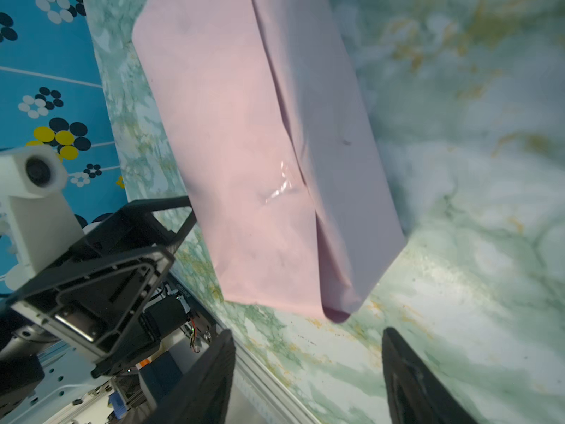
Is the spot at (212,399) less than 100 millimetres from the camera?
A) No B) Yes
B)
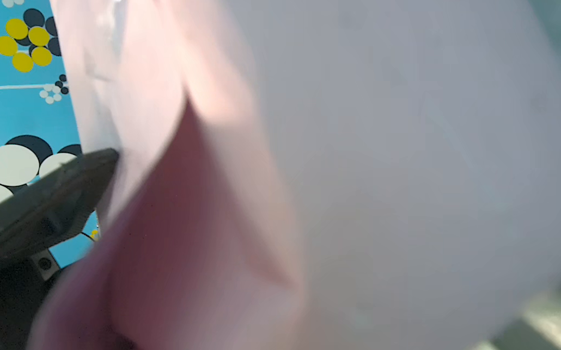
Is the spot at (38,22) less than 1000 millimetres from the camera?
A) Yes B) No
A)
